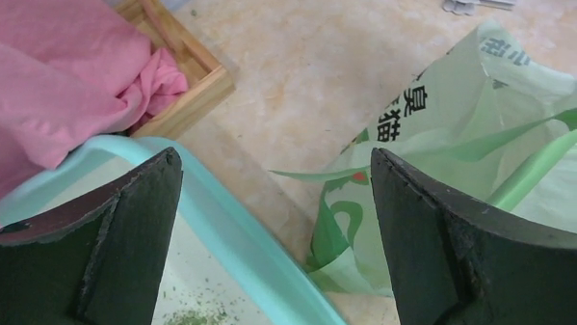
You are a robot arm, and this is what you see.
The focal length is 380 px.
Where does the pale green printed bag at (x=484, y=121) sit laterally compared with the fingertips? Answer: Right 4.8 inches
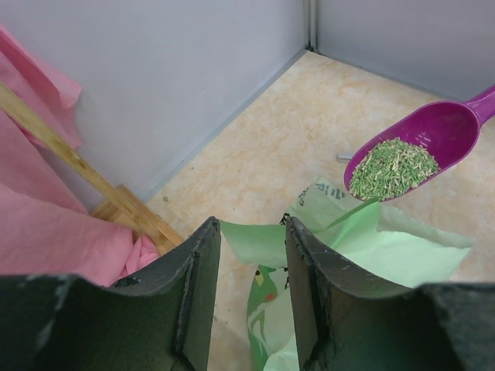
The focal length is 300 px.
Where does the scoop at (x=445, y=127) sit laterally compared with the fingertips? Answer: Right 6.8 inches
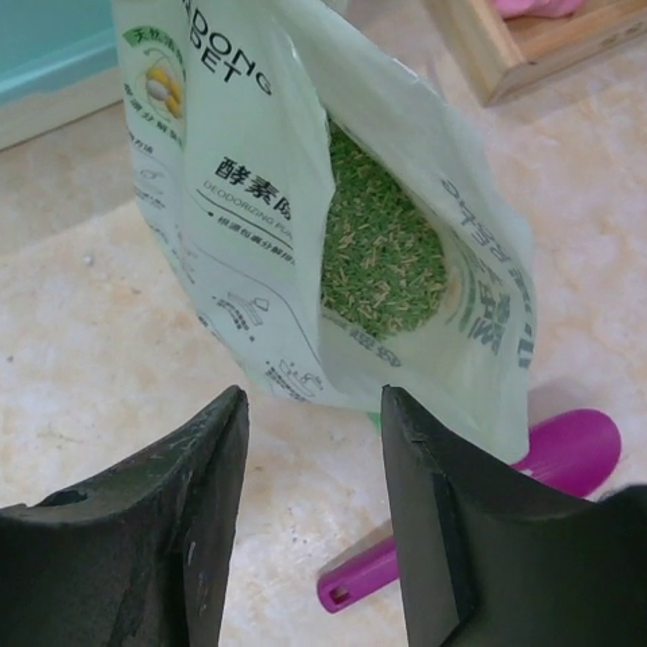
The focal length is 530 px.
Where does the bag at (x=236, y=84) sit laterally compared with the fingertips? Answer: Left 1.0 inches
